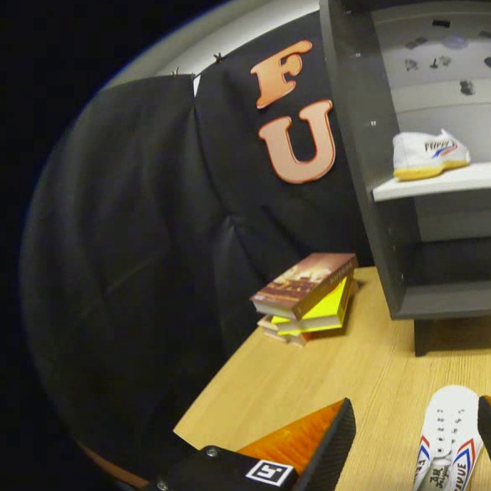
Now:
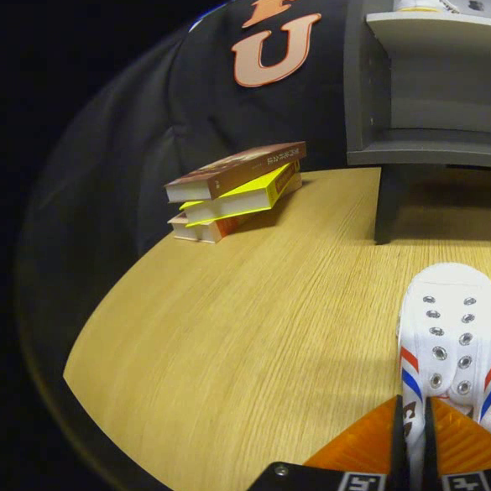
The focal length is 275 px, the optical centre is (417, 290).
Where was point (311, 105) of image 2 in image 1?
[353, 209]
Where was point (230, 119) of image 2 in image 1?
[282, 211]
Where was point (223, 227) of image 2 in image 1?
[307, 335]
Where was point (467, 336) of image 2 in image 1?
[455, 430]
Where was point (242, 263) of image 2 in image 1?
[327, 366]
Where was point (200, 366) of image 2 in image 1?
hidden
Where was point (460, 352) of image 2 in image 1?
[450, 437]
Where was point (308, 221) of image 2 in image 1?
[369, 332]
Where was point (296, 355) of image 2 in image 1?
[371, 430]
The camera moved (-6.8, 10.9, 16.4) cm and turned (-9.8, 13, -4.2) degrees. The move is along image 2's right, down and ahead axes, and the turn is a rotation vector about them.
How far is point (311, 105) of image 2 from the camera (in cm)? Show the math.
Same point in image 1: (353, 209)
Lens distortion: too large to triangulate
Depth by eye ≈ 49.8 cm
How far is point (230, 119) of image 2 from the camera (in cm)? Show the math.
Same point in image 1: (282, 211)
Lens distortion: too large to triangulate
Depth by eye ≈ 47.9 cm
